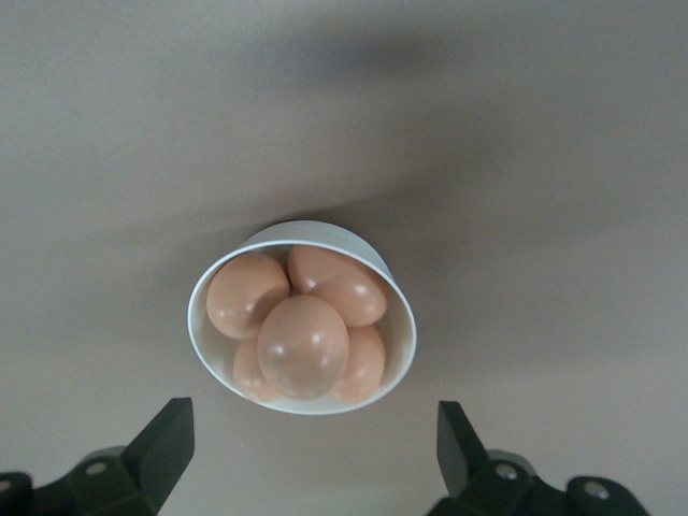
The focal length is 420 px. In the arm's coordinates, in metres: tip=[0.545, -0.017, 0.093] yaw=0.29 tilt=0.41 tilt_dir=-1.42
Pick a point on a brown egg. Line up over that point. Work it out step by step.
Brown egg: pixel (302, 338)
Spot straight below the gripper: (325, 361)
Error right in the picture ≈ -0.010 m
Error up in the picture ≈ 0.011 m
Picture right, in the arm's axes = (cos(yaw), sin(yaw)) = (cos(0.29), sin(0.29)) = (0.958, 0.286)
Picture up, in the arm's axes = (-sin(yaw), cos(yaw)) = (-0.286, 0.958)
Move = error right · picture right + error up · picture up = -0.010 · (0.958, 0.286) + 0.011 · (-0.286, 0.958) = (-0.013, 0.008) m
New position = tip + move = (0.545, -0.017) + (-0.013, 0.008) = (0.532, -0.009) m
Length of the move = √((-0.013)² + 0.008²) = 0.015 m
Already lined up (within 0.02 m)? 0.015 < 0.02, so yes
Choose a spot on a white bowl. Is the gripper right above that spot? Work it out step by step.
White bowl: pixel (216, 348)
Spot straight below the gripper: (325, 361)
Error right in the picture ≈ -0.067 m
Error up in the picture ≈ -0.027 m (as if seen from straight overhead; perspective puts the point's pixel above the landing spot)
Picture right, in the arm's axes = (cos(yaw), sin(yaw)) = (cos(0.29), sin(0.29)) = (0.958, 0.286)
Picture up, in the arm's axes = (-sin(yaw), cos(yaw)) = (-0.286, 0.958)
Move = error right · picture right + error up · picture up = -0.067 · (0.958, 0.286) + (-0.027) · (-0.286, 0.958) = (-0.056, -0.045) m
New position = tip + move = (0.545, -0.017) + (-0.056, -0.045) = (0.489, -0.062) m
Length of the move = √((-0.056)² + (-0.045)²) = 0.072 m
Lined up (within 0.02 m)? 0.072 ≥ 0.02, so no
